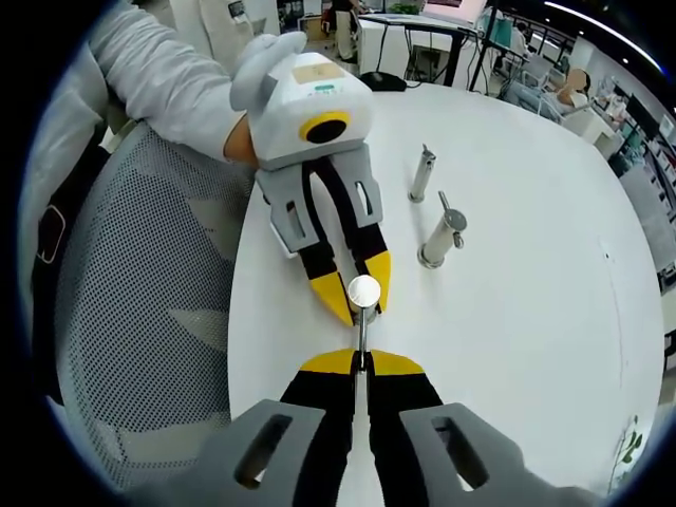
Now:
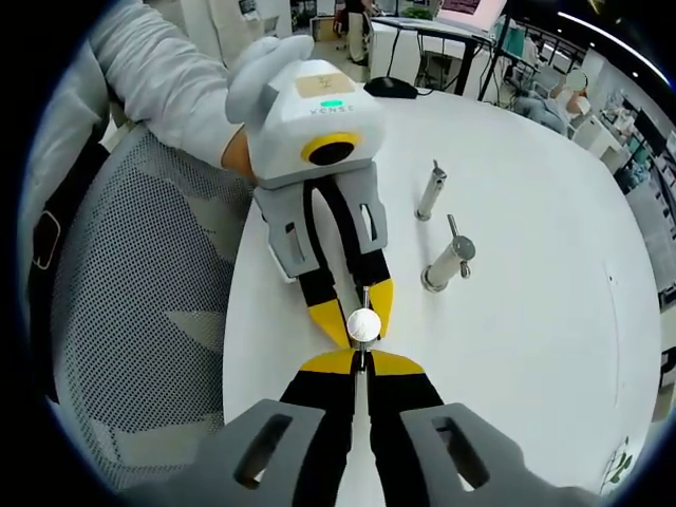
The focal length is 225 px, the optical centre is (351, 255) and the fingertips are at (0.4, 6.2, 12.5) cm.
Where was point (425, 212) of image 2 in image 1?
[418, 194]
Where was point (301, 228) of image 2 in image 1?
[301, 206]
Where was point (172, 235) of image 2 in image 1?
[174, 232]
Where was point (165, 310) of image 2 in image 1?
[167, 307]
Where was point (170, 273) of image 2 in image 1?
[173, 269]
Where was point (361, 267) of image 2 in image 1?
[359, 240]
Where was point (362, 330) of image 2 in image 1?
[363, 295]
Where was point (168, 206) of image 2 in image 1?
[170, 204]
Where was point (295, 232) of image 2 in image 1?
[295, 210]
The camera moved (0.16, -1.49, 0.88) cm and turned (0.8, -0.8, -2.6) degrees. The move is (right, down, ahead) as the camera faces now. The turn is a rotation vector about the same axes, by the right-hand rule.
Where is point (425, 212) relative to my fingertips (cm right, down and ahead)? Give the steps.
Match in image 1: (418, 194)
Lens distortion: too large to triangulate
Estimated depth ~ 21.9 cm
Right of the camera ~ 7.6 cm
Down from the camera ~ -4.4 cm
From the fingertips = (right, down, depth) - fingertips = (7.6, -4.4, 21.9) - (0.4, 6.2, 12.5) = (7.2, -10.6, 9.4) cm
Between the fingers? no
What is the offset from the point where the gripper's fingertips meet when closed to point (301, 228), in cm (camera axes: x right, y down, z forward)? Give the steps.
Match in image 1: (301, 206)
Lens distortion: small
With the camera's turn undone = (301, 206) rotated by (-0.8, 0.8, 2.6) degrees = (307, 207)
Shift in y = 207 - 228 = -21 px
Pixels from centre = 207 - 255 = -48 px
Depth = (focal length * move down - pixels from centre * move ahead) / shift = (225 * (-1.49) - (-48) * 0.88) / (-21) = (-335.25 - (-42.24)) / (-21) = -293.01 / (-21) = 14.0 cm
Right of the camera = (x - centre x) * depth / focal length = (301 - 351) * 14.0 / 225 = -3.1 cm
Down from the camera = (y - centre y) * depth / focal length = (228 - 255) * 14.0 / 225 = -1.7 cm
From the fingertips = (right, down, depth) - fingertips = (-3.1, -1.7, 14.0) - (0.4, 6.2, 12.5) = (-3.5, -7.9, 1.5) cm
Between the fingers? no
